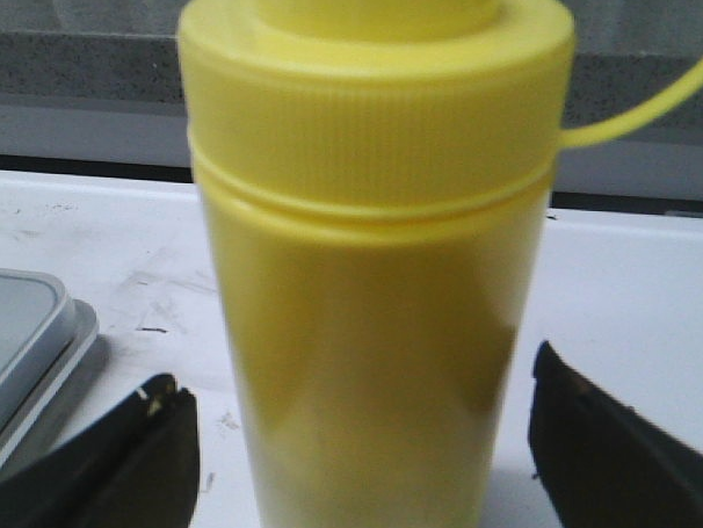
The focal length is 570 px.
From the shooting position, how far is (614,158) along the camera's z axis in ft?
1.083

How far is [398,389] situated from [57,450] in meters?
0.054

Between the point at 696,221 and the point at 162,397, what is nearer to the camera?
the point at 162,397

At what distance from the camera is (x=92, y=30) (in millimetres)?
323

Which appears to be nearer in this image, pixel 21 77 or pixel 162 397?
pixel 162 397

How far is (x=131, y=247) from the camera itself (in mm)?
317

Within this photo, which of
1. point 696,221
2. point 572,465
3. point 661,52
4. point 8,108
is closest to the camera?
point 572,465

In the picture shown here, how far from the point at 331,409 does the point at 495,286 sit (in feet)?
0.119

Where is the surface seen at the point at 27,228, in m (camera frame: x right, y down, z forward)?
(-0.188, -0.021, 0.333)

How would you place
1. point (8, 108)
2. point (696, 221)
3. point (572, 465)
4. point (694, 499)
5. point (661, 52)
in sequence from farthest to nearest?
point (8, 108) → point (696, 221) → point (661, 52) → point (572, 465) → point (694, 499)

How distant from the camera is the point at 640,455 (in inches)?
3.12

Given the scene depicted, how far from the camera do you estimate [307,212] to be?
0.081 m

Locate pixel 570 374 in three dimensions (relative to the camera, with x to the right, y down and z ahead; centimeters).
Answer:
(4.0, 2.0, 10.5)

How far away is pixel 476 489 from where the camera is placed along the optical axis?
13.9 centimetres

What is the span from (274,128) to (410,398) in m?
0.054

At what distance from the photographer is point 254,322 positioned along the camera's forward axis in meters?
0.098

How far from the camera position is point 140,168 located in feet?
1.261

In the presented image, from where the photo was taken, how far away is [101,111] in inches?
14.05

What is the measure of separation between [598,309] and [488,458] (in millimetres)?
163

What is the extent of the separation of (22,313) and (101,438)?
157 mm

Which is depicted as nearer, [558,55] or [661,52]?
[558,55]

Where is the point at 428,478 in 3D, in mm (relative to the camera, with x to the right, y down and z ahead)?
(16, 44, 119)

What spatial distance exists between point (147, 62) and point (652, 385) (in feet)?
0.986
